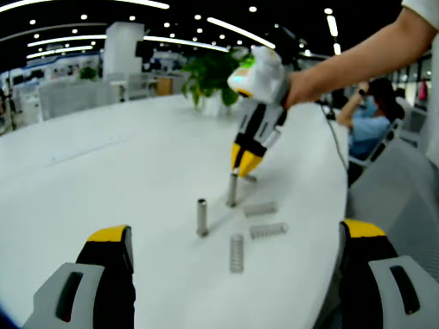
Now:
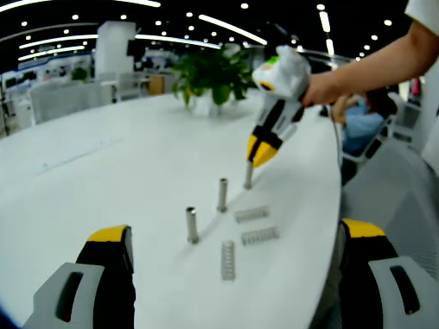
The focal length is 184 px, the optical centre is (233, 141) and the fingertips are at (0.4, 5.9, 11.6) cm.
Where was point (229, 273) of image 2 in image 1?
[237, 266]
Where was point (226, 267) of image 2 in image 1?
[234, 260]
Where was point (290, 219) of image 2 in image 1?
[297, 216]
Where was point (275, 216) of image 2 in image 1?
[283, 212]
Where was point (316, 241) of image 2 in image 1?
[322, 237]
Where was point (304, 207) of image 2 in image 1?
[310, 205]
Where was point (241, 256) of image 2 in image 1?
[249, 249]
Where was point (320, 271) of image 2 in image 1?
[325, 267]
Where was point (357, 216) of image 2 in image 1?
[361, 216]
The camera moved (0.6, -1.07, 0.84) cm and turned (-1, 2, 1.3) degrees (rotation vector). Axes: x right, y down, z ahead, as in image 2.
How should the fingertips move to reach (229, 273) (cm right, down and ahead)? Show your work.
In image 1: (237, 266)
Lens distortion: too large to triangulate
Depth by eye ~ 17.3 cm
Right of the camera ~ -0.4 cm
Down from the camera ~ 15.4 cm
Offset = (right, down, depth) - fingertips = (-0.4, 15.4, 17.3) - (0.4, 5.9, 11.6) = (-0.8, 9.5, 5.7) cm
Would the fingertips close on that exact spot? no
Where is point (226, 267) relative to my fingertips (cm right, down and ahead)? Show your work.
In image 1: (234, 260)
Lens distortion: too large to triangulate
Depth by eye ~ 18.1 cm
Right of the camera ~ -0.7 cm
Down from the camera ~ 15.0 cm
Offset = (right, down, depth) - fingertips = (-0.7, 15.0, 18.1) - (0.4, 5.9, 11.6) = (-1.1, 9.1, 6.5) cm
Would the fingertips close on that exact spot? no
